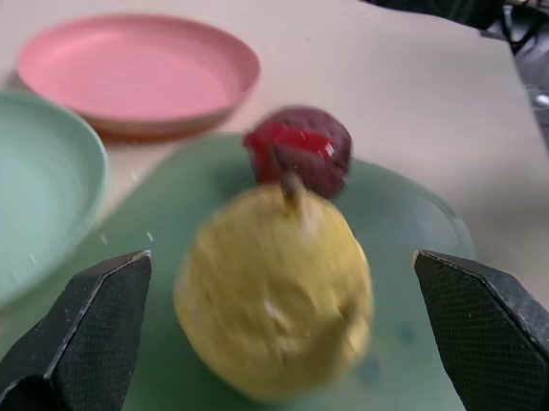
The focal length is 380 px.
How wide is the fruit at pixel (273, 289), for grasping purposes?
64 millimeters
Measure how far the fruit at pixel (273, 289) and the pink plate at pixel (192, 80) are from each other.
291 millimeters
